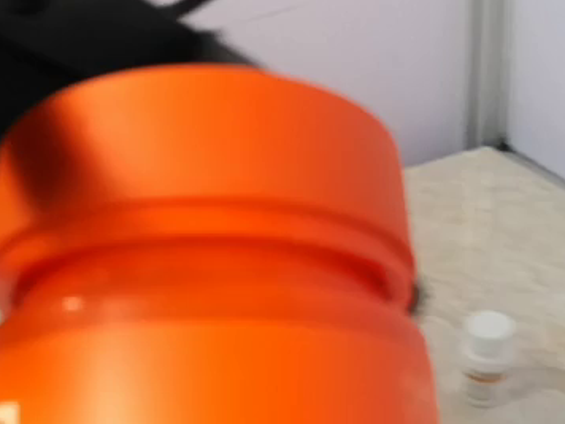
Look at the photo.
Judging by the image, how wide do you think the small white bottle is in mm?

32 mm

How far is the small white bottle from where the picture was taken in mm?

489 mm

